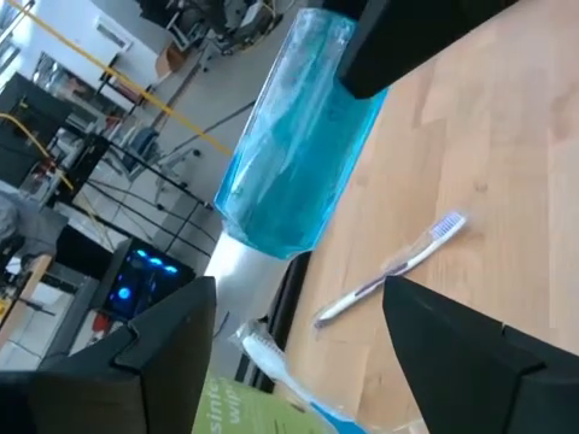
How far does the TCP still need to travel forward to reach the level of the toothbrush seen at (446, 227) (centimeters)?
23.2

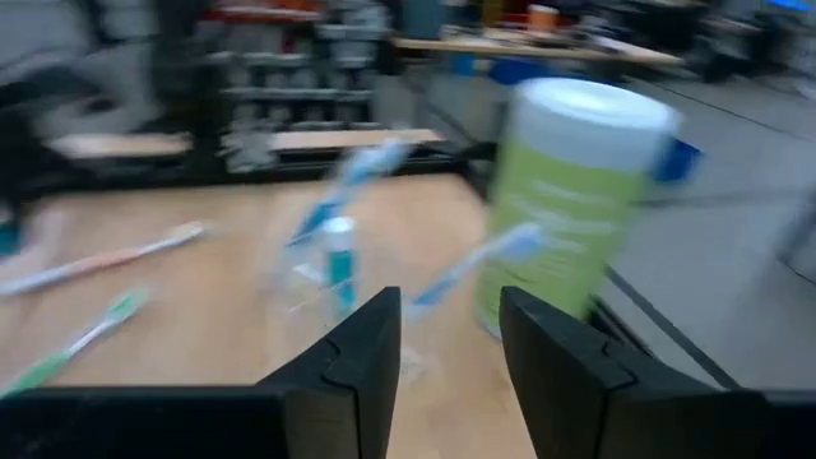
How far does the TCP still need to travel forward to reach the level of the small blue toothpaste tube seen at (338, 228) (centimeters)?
21.3

